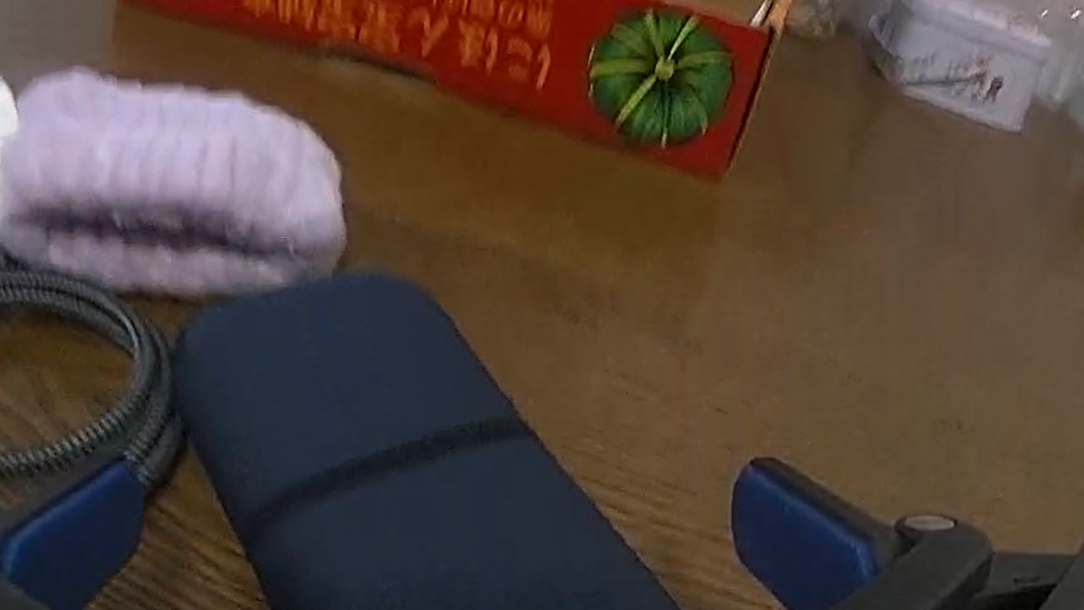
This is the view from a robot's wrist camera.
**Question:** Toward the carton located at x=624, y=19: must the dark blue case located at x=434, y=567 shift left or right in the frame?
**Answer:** right

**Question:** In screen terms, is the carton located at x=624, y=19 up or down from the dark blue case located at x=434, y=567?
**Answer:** up

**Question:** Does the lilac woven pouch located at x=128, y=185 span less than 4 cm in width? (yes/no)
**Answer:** no

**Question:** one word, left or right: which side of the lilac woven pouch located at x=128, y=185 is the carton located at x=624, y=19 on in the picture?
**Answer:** right

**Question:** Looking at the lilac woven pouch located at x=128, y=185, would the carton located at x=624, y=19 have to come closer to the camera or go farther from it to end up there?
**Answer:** closer

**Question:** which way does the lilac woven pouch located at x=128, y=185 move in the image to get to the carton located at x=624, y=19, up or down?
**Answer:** up

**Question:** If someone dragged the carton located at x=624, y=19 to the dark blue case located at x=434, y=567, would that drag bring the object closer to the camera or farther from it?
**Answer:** closer

